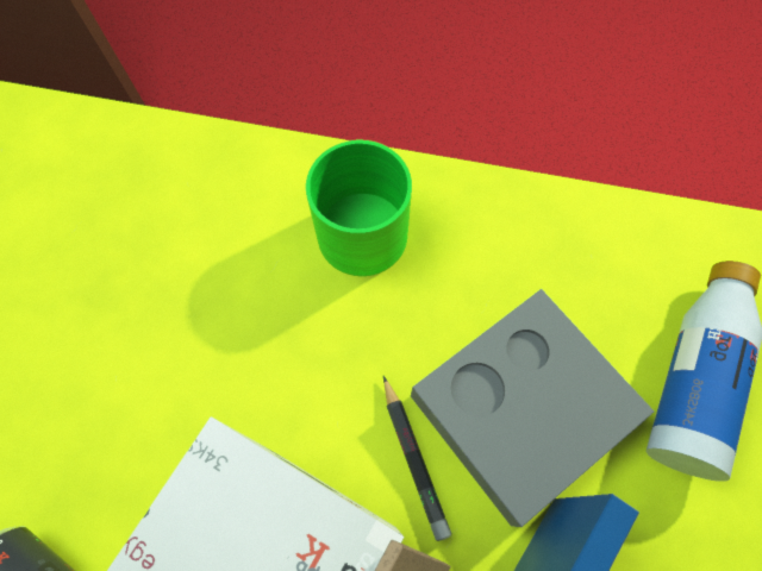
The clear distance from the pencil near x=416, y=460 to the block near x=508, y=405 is 0.3 inches.
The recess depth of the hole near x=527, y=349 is 0.2 inches.
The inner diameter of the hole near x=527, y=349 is 1.1 inches.
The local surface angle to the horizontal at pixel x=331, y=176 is 90°.
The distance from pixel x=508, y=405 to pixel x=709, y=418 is 4.5 inches.
